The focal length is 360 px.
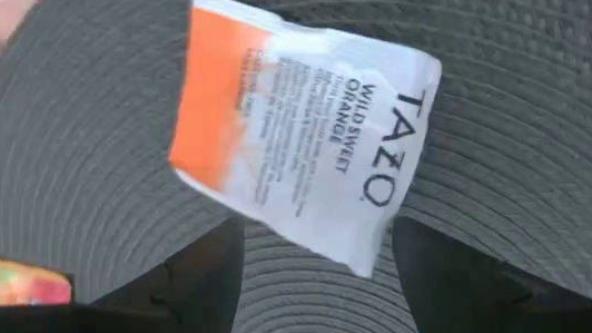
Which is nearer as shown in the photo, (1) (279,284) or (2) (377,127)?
(2) (377,127)

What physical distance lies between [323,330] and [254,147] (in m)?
0.084

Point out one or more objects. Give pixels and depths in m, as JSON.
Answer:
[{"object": "white-and-orange tea sachet", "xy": [303, 135], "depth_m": 0.104}]

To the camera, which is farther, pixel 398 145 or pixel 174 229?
pixel 174 229

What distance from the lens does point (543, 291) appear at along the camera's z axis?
64 mm

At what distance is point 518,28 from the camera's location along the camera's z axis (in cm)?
9.3

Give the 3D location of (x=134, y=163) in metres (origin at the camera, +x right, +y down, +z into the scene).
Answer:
(-0.061, -0.001, 0.134)

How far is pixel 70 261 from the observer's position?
164 mm

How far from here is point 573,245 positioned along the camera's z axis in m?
0.110

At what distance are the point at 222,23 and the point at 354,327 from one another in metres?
0.121

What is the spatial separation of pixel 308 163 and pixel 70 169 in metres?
0.101

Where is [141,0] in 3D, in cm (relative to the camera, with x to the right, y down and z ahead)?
(-4.8, -5.1, 11.0)

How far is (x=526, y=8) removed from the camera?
3.57 inches

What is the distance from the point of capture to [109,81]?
123 mm

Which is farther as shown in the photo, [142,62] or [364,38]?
[142,62]

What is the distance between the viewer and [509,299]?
0.201 feet

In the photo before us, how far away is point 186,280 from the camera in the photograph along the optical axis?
65 millimetres

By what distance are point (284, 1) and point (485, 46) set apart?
56 mm
